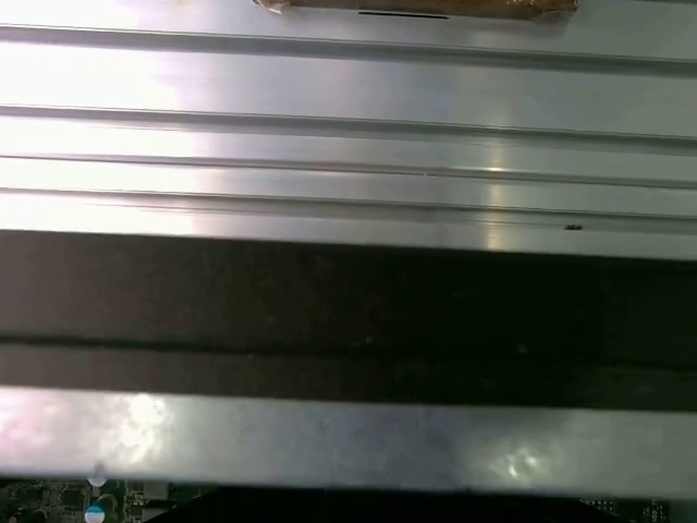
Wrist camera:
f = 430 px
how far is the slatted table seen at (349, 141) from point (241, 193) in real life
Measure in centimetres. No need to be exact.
roughly 6 cm
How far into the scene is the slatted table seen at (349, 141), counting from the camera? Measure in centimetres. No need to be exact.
It's roughly 21 cm from the lens.
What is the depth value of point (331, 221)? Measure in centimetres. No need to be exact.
It's roughly 22 cm from the lens.
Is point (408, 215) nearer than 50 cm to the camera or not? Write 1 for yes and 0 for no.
1
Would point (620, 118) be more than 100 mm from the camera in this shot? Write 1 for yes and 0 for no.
1
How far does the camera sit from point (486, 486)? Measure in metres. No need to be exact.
Somewhere near 0.10 m.
